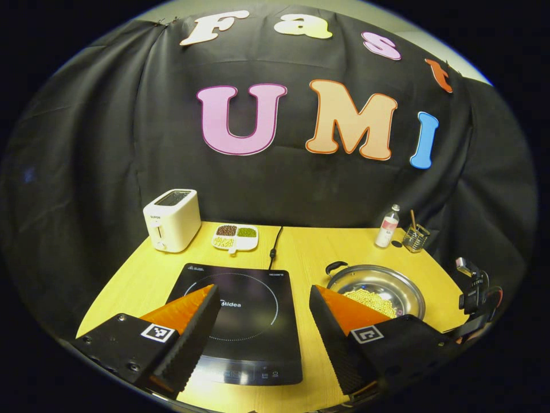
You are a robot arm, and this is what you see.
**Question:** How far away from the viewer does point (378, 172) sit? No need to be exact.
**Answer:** Looks like 63 cm.

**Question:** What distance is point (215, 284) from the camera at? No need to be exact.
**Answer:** Its depth is about 34 cm.

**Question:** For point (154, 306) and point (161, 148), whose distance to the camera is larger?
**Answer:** point (161, 148)

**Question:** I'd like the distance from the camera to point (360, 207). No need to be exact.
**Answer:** Close to 69 cm.

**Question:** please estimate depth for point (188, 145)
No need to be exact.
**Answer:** Estimated at 56 cm.

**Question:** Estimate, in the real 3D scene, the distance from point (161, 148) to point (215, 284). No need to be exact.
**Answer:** They're about 57 cm apart.

